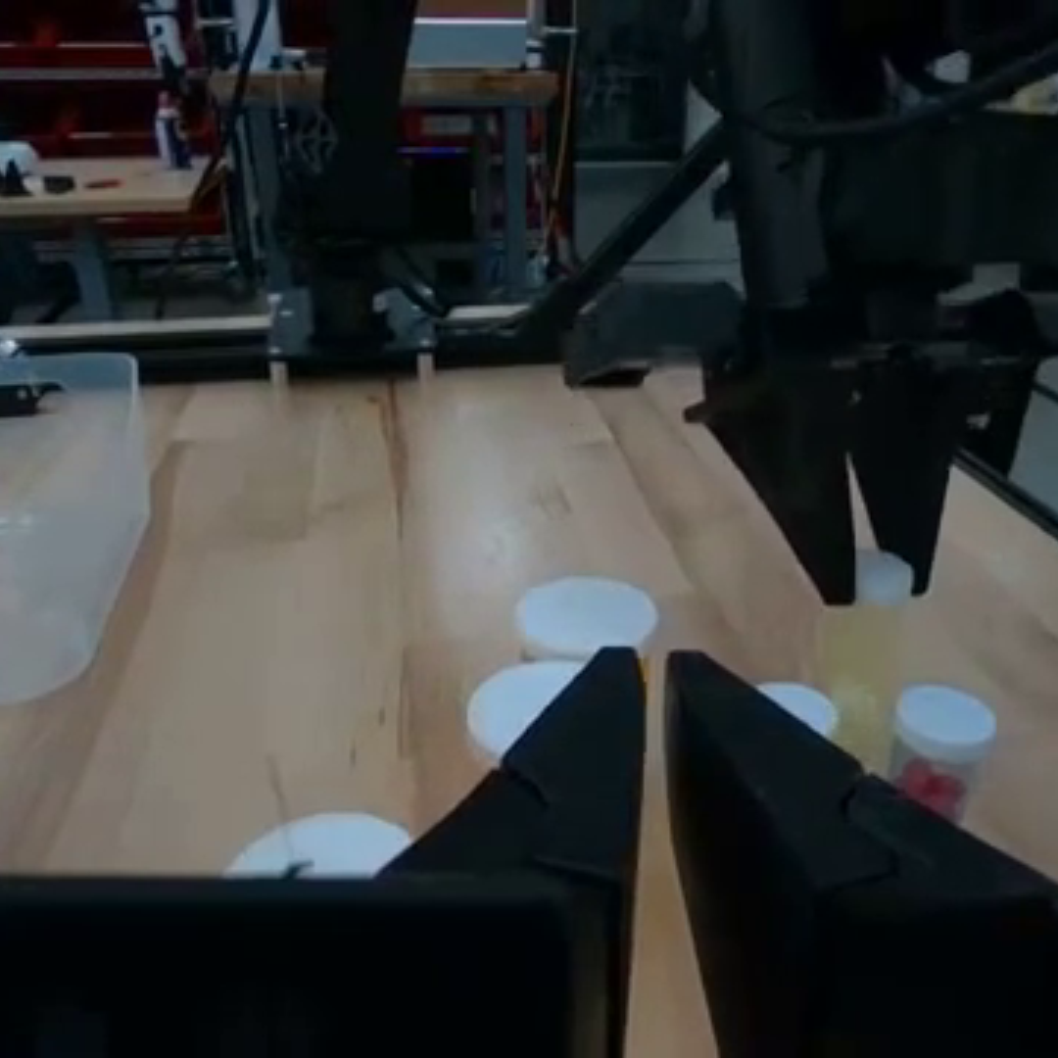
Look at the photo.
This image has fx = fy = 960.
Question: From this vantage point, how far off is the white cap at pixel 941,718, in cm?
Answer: The camera is 26.6 cm from the white cap at pixel 941,718.

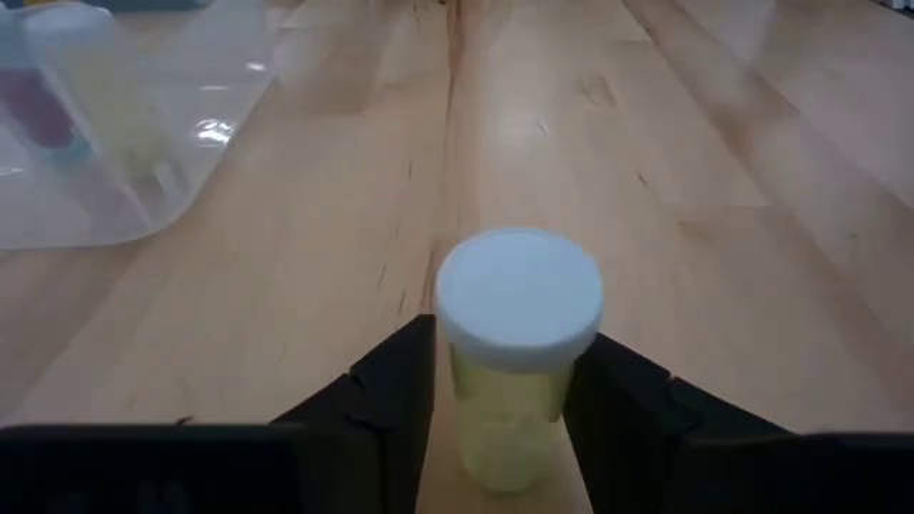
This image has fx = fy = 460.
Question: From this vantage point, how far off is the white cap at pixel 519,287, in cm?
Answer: The camera is 7.9 cm from the white cap at pixel 519,287.

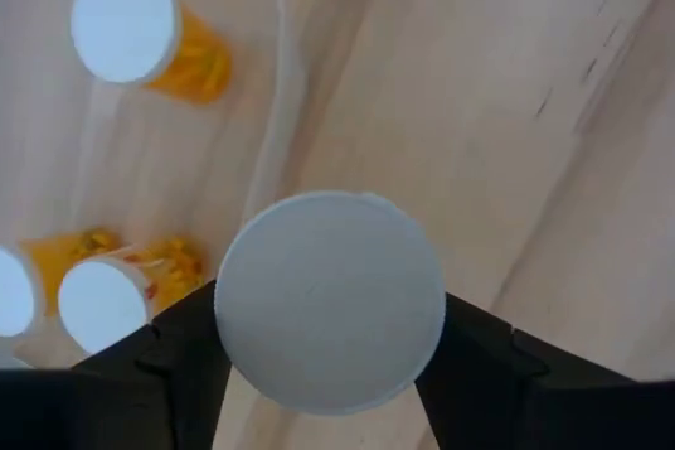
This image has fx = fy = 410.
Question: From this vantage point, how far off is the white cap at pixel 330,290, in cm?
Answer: The camera is 8.1 cm from the white cap at pixel 330,290.

